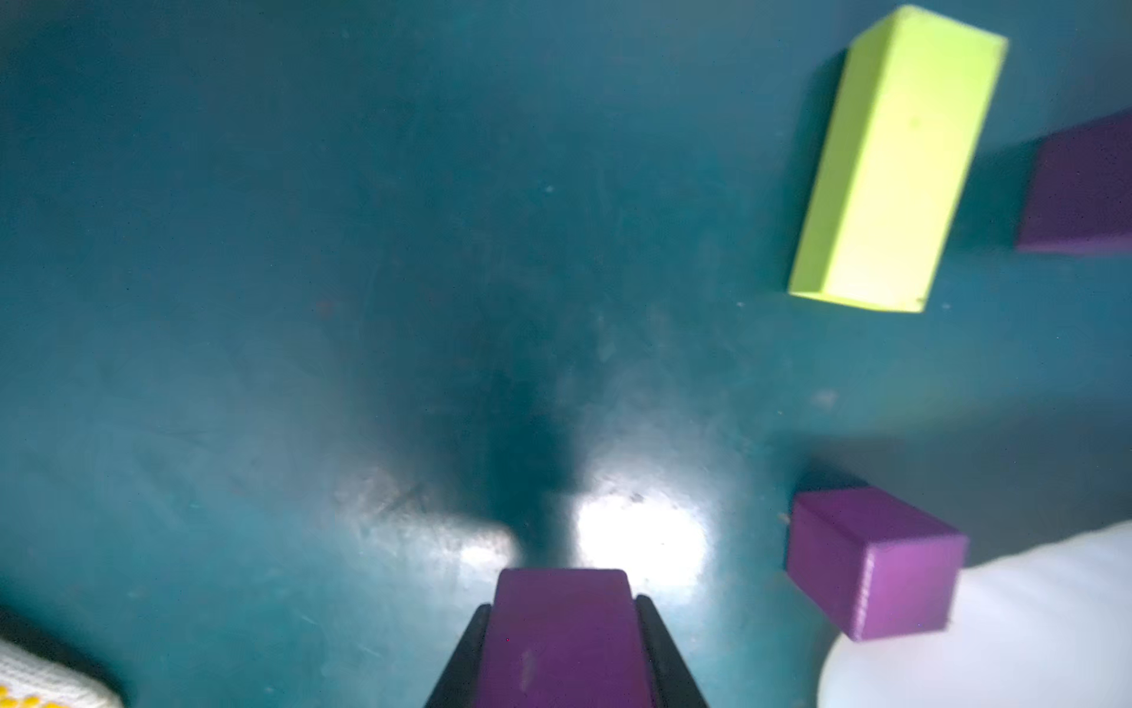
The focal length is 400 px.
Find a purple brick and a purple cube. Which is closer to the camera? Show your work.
Purple brick: pixel (563, 647), depth ≈ 7.4 cm
Purple cube: pixel (874, 559), depth ≈ 10.3 cm
Depths: 7.4 < 10.3
Answer: purple brick
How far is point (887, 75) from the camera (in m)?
0.09
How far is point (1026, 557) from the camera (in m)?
0.14
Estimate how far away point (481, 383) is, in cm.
11.1
